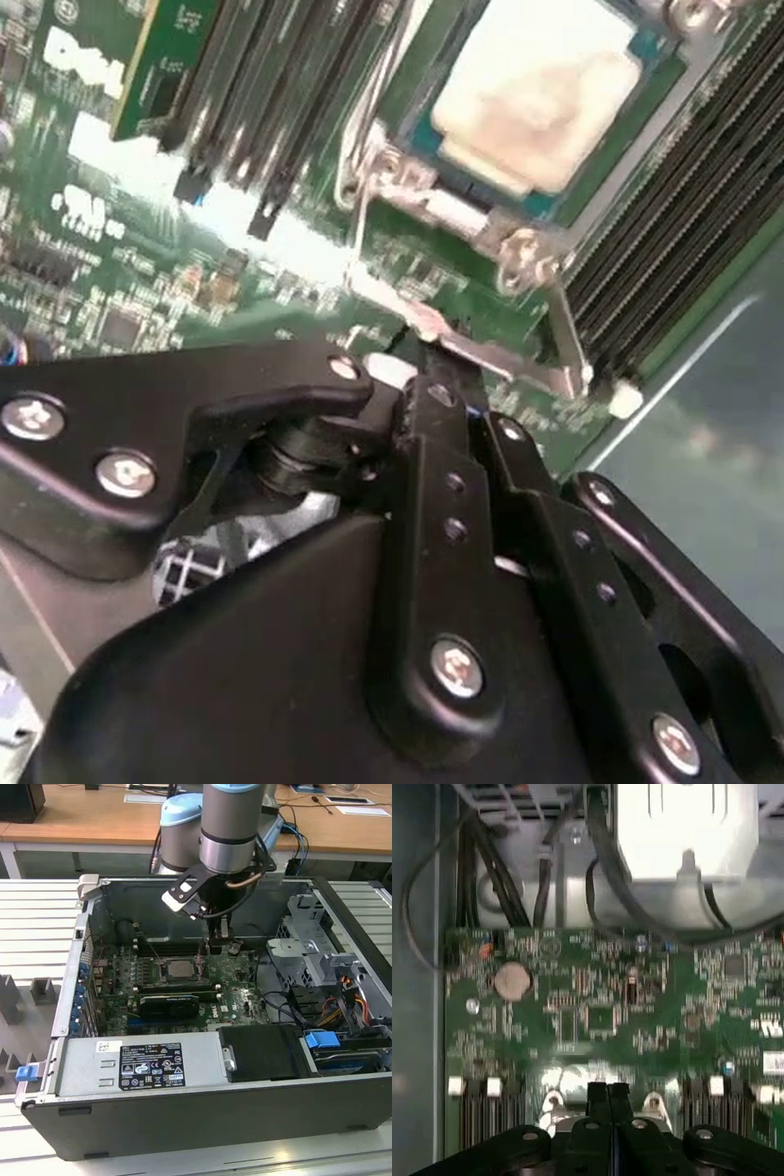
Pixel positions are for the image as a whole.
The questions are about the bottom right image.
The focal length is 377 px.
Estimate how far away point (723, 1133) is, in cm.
10.7
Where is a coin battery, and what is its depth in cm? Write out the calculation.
Position in the image: (512, 980)
Endpoints: (500, 996), (524, 965)
Apparent size = √((524 - 500)² + (996 - 965)²) = 39 px
Physical size ≈ 2.2 cm
Depth = focal length · physical size / apparent size = 377 · 2.2 / 39 = 21.3 cm
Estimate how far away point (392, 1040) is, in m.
0.163
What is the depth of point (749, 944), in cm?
20.7
